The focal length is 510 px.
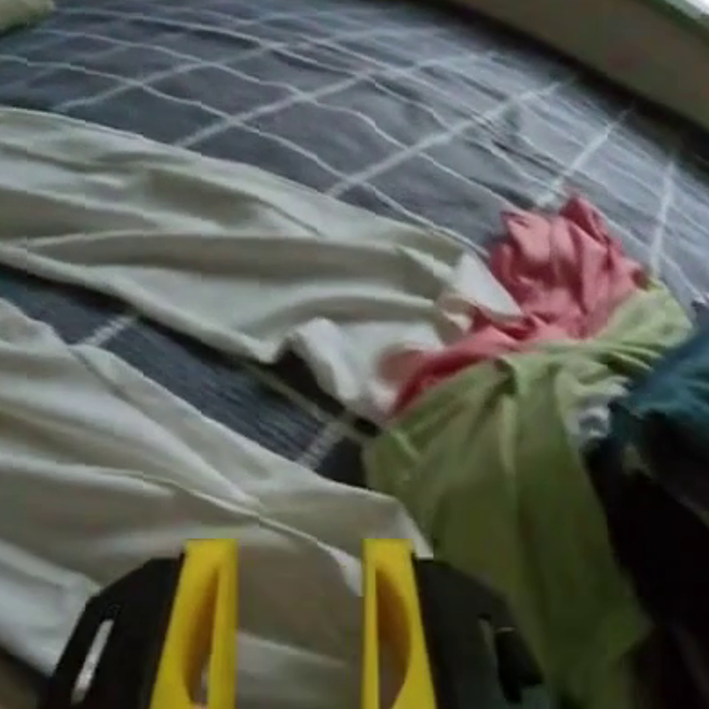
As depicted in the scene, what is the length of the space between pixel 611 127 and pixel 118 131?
109.9cm

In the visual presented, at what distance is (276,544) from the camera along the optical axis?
0.802 feet

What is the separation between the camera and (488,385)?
0.29m

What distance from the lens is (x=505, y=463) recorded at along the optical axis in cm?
24.2

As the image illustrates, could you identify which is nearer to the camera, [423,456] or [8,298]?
[423,456]

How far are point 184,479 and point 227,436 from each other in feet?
0.13

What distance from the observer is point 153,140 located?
1.795ft

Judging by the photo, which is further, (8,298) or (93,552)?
(8,298)

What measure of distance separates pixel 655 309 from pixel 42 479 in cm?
59.5

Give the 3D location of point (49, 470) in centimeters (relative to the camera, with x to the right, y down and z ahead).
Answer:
(-17.5, 5.5, 25.7)

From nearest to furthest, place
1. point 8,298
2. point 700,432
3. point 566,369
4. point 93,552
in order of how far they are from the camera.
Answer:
point 700,432 → point 93,552 → point 566,369 → point 8,298

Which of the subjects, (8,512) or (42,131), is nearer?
(8,512)

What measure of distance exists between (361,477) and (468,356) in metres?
0.10

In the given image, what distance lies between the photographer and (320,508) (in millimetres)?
266

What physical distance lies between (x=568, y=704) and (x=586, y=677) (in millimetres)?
20

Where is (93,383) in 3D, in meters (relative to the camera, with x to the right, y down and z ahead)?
(-0.163, 0.009, 0.301)

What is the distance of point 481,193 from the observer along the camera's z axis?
0.66 metres

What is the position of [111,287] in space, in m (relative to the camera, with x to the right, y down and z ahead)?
(-0.184, -0.062, 0.379)

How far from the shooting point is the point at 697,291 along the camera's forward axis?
686 millimetres

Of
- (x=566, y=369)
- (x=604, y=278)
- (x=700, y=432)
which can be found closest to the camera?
(x=700, y=432)

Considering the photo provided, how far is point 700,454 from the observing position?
19.4 cm

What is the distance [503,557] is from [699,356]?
0.490 feet

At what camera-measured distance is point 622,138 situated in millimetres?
1121
